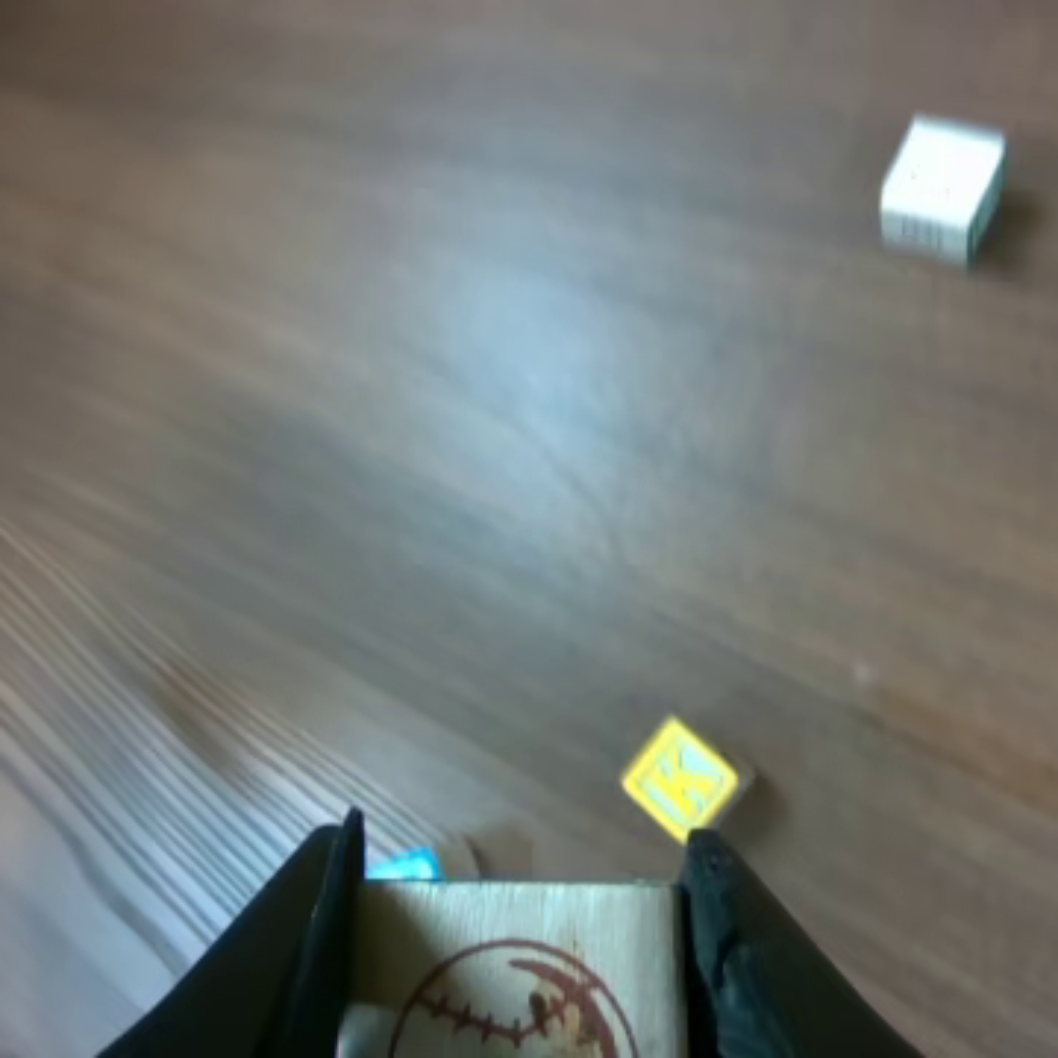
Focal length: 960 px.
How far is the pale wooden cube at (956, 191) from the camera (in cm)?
30.9
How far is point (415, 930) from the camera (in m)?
0.085
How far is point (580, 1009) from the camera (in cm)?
8.2
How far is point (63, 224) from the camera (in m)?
0.540
